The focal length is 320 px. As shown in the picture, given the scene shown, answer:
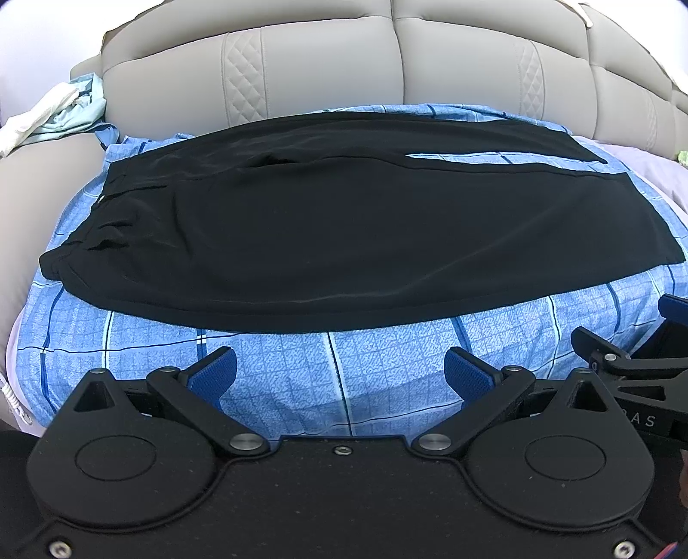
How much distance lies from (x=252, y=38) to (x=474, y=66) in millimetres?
471

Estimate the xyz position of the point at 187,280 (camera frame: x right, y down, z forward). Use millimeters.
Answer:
(-138, 7, 263)

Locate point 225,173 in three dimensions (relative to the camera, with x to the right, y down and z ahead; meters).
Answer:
(-0.145, -0.122, 0.363)

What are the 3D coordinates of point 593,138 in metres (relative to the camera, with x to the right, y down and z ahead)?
(0.747, -0.397, 0.670)

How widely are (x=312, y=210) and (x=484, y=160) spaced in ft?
0.88

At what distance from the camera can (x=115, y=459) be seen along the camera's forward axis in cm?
4.4

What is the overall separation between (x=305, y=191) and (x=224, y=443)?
302mm

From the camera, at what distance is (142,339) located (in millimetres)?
234

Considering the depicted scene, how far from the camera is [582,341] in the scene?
0.496ft

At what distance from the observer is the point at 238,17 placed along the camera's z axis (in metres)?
0.47

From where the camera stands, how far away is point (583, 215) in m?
0.32

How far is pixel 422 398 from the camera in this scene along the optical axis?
22.8cm

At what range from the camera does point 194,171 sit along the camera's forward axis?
0.39m

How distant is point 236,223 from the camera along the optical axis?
0.31 meters

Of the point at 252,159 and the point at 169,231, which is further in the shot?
the point at 252,159

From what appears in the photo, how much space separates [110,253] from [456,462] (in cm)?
36.7

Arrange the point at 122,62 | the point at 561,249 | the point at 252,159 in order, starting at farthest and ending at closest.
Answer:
the point at 122,62 → the point at 252,159 → the point at 561,249

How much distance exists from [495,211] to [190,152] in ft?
1.52

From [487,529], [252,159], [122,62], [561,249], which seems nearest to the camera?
[487,529]

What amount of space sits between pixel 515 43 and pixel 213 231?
2.537 ft

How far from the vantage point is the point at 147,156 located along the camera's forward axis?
1.584ft

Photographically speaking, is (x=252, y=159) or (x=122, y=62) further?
(x=122, y=62)

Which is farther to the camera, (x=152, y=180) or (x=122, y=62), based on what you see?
(x=122, y=62)
